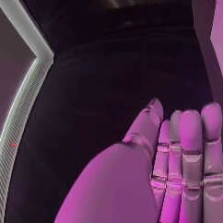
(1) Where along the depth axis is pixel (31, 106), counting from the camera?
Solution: Around 134.0 centimeters
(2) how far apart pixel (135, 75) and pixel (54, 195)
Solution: Around 84.0 centimeters
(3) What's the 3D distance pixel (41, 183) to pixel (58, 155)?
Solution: Around 23.0 centimeters
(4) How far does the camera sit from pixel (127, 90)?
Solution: Around 82.8 centimeters
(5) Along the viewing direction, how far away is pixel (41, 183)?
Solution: Around 78.7 centimeters
